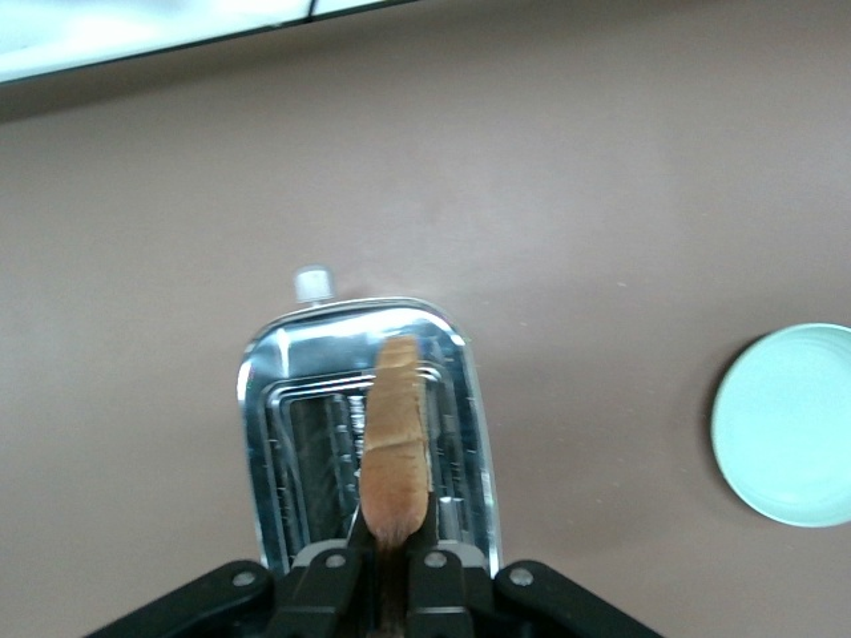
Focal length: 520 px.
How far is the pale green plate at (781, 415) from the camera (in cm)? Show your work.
Real size: about 18.9 cm
Edges: (781, 330), (781, 521)
Apparent size = 521 - 330 = 191 px
Distance = focal length * real size / apparent size = 520 * 18.9 / 191 = 51.5 cm
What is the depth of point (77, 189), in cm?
50.1
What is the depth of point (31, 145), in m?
0.498
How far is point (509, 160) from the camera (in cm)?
50.4
